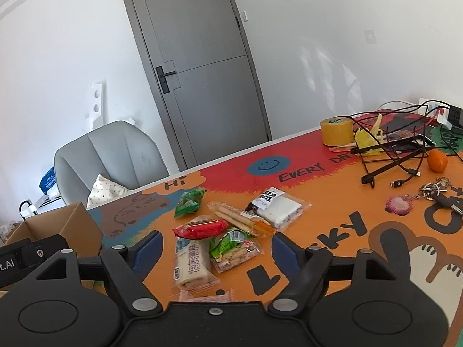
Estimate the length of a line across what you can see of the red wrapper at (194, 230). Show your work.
Real span ≈ 6.9 cm
Edge pixels: (174, 234), (228, 225)
Span in pixels = sqrt((228 - 174)^2 + (234 - 225)^2) = 55 px
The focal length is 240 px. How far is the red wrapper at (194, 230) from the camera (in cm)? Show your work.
Distance = focal length * real span / span in pixels = 240 * 6.9 / 55 = 30.1 cm
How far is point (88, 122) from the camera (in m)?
1.700
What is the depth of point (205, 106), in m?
1.897
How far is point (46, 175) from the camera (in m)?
1.702
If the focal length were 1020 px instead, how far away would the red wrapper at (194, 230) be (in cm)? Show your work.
Distance = focal length * real span / span in pixels = 1020 * 6.9 / 55 = 128.0 cm
